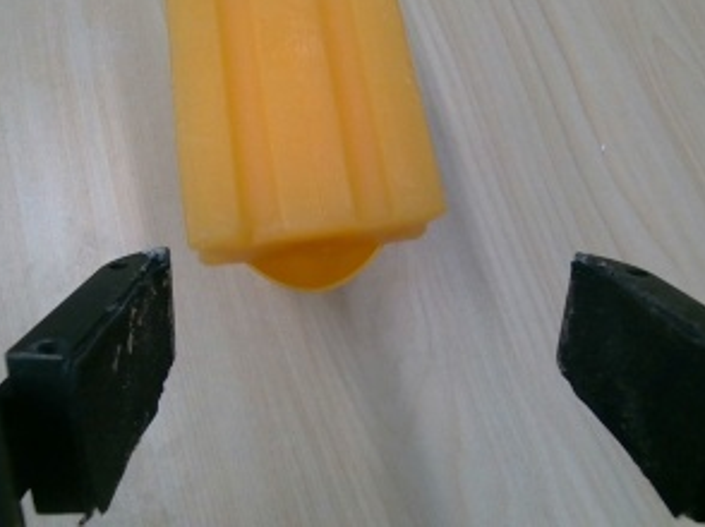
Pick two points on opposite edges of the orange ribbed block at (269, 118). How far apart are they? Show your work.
Real size ~ 7.1 cm
Opposite edges: (176, 126), (420, 106)
Size in the image = sqrt((420 - 176)**2 + (126 - 106)**2) = 245 px
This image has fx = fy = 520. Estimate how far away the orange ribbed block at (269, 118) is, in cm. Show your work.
Depth = focal length * real size / size in the image = 520 * 7.1 / 245 = 15.1 cm
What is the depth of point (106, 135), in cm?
23.6
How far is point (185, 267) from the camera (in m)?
0.22
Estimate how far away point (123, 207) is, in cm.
22.8
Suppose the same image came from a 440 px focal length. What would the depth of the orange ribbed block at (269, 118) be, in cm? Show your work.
Depth = focal length * real size / size in the image = 440 * 7.1 / 245 = 12.8 cm
